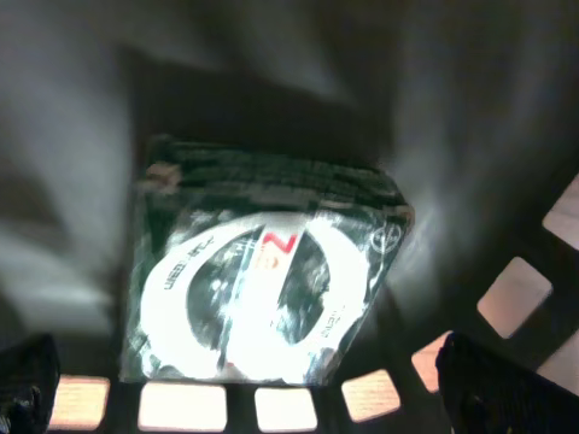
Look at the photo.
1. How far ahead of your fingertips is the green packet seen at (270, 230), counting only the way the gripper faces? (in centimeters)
0.5 cm
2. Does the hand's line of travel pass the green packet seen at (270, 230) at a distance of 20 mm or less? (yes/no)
no
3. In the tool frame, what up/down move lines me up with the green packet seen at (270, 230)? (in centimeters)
3.2 cm up
